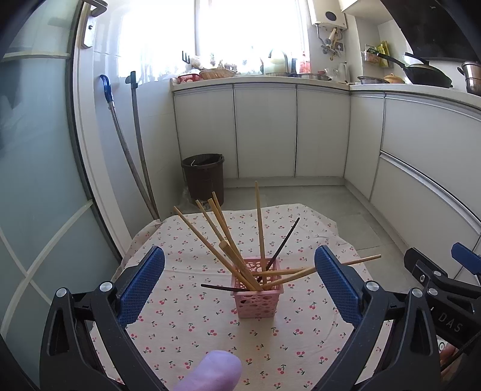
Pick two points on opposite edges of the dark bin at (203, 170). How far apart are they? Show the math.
Physical size: about 21.3 cm
Edge pixels: (186, 178), (222, 179)
Size in pixels = sqrt((222 - 186)^2 + (179 - 178)^2) = 36 px
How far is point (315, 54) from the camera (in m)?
1.250
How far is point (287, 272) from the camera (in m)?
0.249
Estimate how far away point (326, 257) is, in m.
0.088
